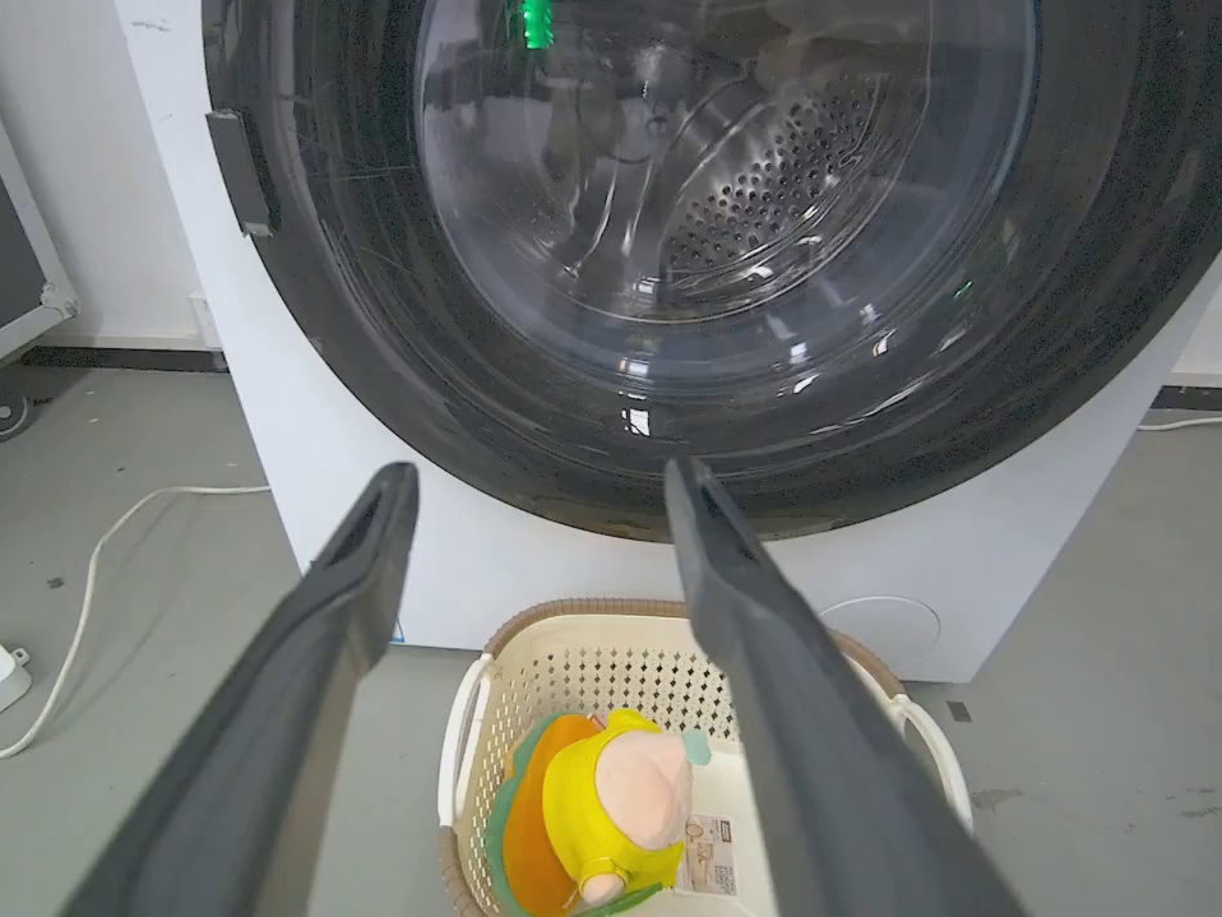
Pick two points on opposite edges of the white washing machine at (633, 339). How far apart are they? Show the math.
True size ≈ 59.6 cm
Opposite edges: (222, 339), (1184, 339)
Size in the image = 1184 - 222 = 962 px
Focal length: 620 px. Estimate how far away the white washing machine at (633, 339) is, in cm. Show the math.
Distance from the camera = focal length * true size / size in the image = 620 * 59.6 / 962 = 38.4 cm
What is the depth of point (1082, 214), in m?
0.288
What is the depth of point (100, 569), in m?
0.745
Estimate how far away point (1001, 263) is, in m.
0.318
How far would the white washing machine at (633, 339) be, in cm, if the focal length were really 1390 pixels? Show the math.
Distance from the camera = focal length * true size / size in the image = 1390 * 59.6 / 962 = 86.1 cm
